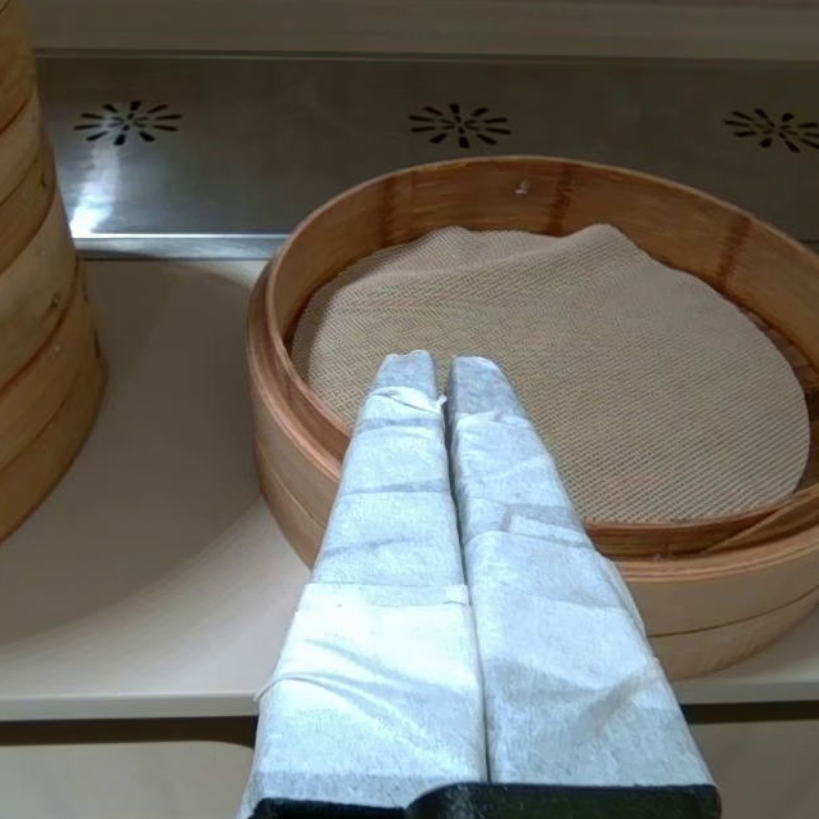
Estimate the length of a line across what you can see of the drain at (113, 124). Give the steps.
Real span: about 7.4 cm
Opposite edges: (75, 128), (180, 118)
Span in pixels = sqrt((180 - 75)^2 + (128 - 118)^2) = 105 px
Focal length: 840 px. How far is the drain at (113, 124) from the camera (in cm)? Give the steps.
Distance = focal length * real span / span in pixels = 840 * 7.4 / 105 = 59.2 cm
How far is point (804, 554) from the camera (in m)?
0.270
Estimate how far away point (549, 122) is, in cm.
61.3
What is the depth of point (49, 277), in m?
0.344
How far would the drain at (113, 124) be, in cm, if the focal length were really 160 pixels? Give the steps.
Distance = focal length * real span / span in pixels = 160 * 7.4 / 105 = 11.3 cm
